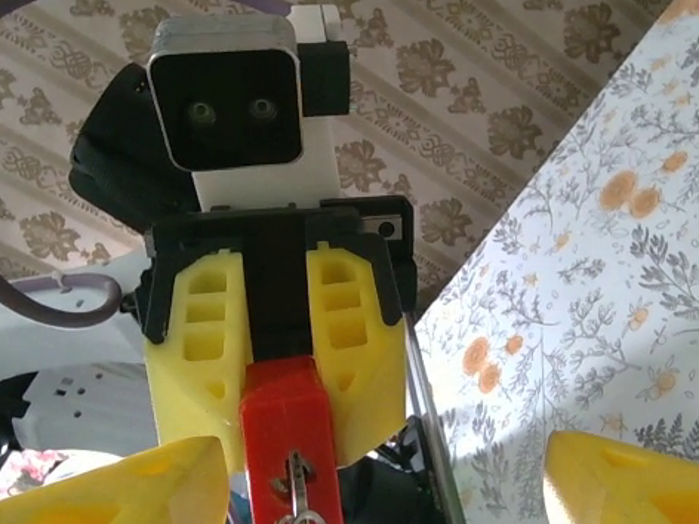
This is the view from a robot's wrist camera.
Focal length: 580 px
The distance from the padlock at (x=288, y=441) to the key at (x=298, y=504) is 0.5 inches.
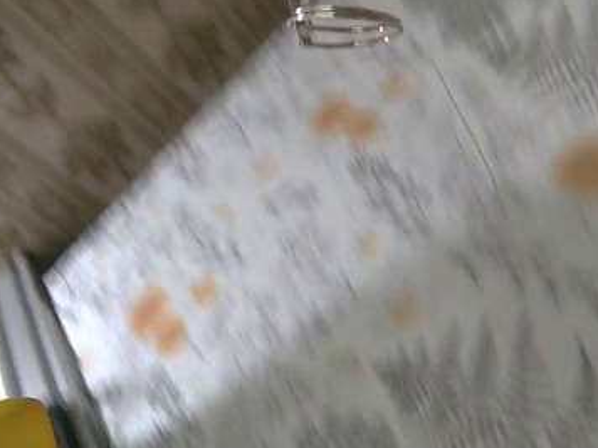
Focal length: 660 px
The distance from the spot at pixel (x=412, y=442) to the spot at pixel (x=445, y=166) is 6.7 inches.
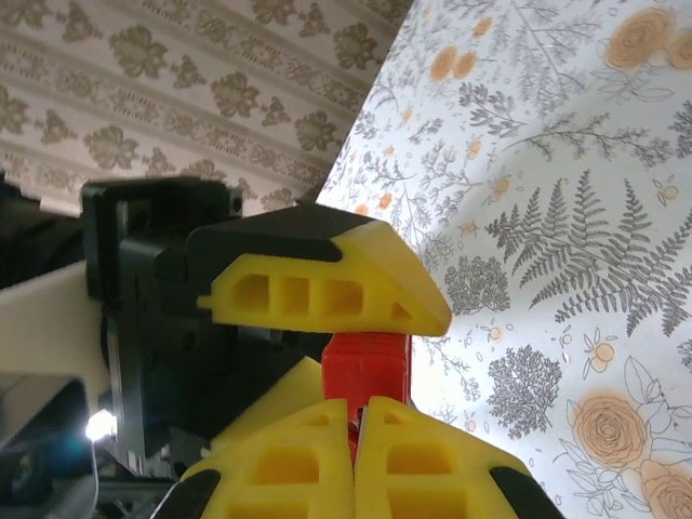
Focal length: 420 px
The distance from the padlock at (x=368, y=369) to the spot at pixel (x=240, y=448) is 1.5 inches.
